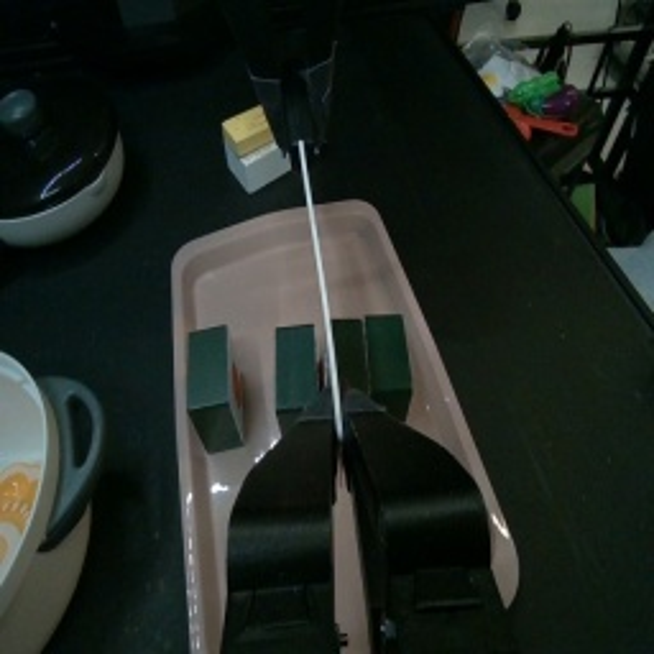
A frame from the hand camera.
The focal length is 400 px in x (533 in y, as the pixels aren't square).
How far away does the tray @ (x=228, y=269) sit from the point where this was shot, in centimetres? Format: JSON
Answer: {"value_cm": 30.9}
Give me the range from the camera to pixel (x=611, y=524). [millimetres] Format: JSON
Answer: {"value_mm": 218}
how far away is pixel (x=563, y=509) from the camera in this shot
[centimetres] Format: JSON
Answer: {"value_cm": 22.3}
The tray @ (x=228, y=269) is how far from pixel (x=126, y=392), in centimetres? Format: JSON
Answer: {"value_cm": 9.8}
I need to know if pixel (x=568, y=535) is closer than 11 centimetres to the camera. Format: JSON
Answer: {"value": false}
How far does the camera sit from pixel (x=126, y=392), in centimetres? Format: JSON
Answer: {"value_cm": 26.8}
